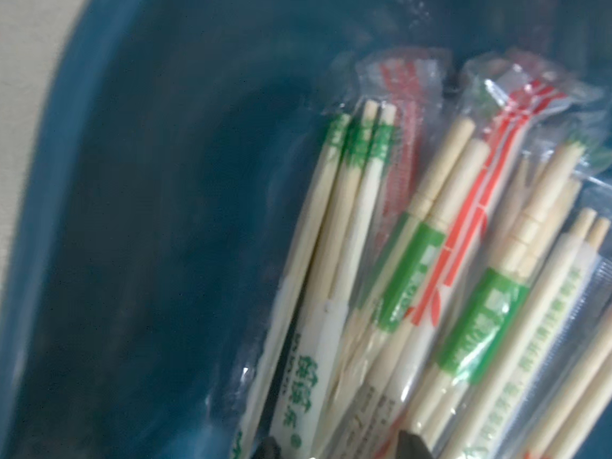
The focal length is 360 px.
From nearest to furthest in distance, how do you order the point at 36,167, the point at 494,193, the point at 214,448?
the point at 36,167 → the point at 494,193 → the point at 214,448

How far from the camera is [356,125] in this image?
0.308ft

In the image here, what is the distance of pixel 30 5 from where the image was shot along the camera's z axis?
0.117 m

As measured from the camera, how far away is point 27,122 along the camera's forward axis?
0.394 ft

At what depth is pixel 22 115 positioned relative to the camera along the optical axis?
4.73 inches

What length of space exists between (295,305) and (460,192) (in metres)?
0.051

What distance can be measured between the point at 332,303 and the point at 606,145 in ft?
0.262

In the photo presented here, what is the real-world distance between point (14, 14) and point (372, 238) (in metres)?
0.120

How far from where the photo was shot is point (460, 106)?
8.8 centimetres

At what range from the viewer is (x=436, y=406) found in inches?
3.57

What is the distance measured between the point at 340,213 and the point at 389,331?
0.031 metres

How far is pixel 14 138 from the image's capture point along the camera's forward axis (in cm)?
12.1

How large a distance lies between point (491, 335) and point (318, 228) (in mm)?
53

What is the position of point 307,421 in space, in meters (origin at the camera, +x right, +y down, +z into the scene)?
(0.001, 0.047, 0.092)

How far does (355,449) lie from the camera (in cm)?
9.0

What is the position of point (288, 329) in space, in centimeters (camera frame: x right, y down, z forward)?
(-0.4, 2.6, 9.9)

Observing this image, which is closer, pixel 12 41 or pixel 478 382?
pixel 478 382

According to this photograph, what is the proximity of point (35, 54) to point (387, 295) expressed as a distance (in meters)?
0.121

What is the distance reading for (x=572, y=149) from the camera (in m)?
0.086

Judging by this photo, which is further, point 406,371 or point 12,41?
point 12,41

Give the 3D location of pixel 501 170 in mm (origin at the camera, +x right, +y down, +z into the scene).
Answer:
(50, -14, 88)

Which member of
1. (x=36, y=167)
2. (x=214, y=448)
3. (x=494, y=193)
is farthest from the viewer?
(x=214, y=448)
